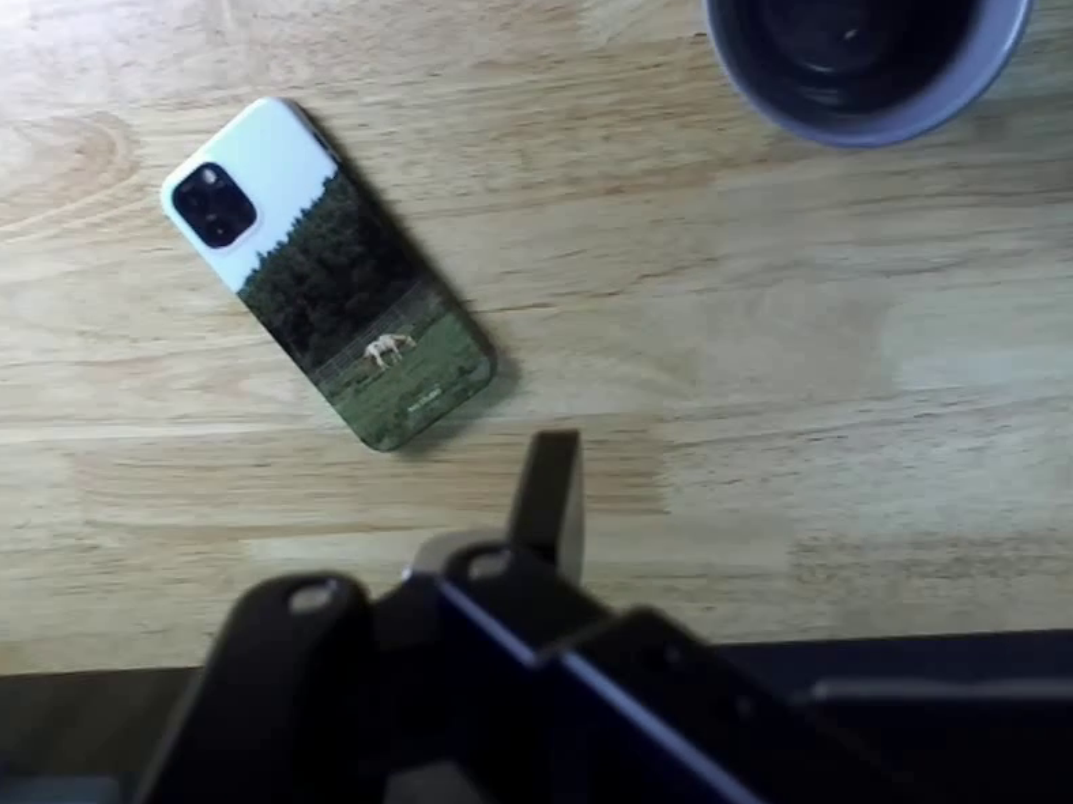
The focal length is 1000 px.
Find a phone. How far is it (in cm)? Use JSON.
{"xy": [285, 226], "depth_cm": 41.6}
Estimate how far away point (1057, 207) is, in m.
0.392
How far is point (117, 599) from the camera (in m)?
0.498
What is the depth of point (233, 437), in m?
0.461
